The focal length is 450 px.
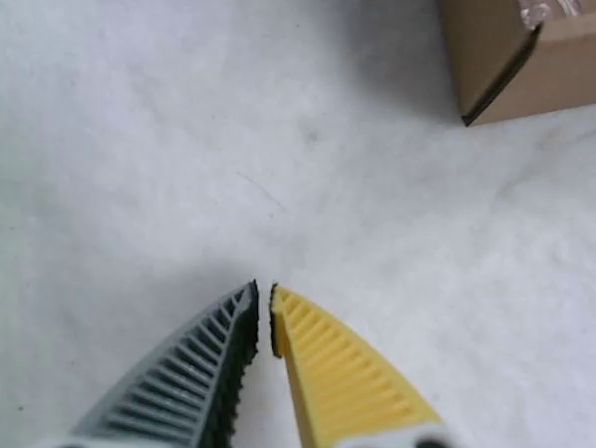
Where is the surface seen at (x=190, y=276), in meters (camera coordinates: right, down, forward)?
(-0.042, 0.021, 0.175)

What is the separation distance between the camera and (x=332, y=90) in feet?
0.58

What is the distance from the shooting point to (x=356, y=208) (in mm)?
169

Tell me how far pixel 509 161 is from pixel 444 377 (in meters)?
0.08

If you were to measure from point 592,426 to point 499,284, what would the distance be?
5.3cm

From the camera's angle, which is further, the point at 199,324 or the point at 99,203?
the point at 99,203

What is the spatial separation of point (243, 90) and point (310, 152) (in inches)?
1.51

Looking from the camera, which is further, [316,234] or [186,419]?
[316,234]

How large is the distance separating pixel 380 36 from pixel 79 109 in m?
0.13

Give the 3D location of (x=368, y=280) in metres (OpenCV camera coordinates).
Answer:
(0.026, 0.021, 0.164)

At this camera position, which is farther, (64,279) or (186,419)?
(64,279)

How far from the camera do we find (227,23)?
0.615ft

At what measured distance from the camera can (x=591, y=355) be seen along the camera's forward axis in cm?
15.0

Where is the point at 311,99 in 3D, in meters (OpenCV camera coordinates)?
(0.005, -0.049, 0.177)

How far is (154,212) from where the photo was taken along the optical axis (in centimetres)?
18.0

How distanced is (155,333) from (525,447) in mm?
135

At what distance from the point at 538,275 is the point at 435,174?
4.9cm

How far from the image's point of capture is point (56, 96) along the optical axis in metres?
0.19

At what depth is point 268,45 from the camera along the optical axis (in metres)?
0.18

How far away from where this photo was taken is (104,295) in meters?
0.18

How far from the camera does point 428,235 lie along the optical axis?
0.16m
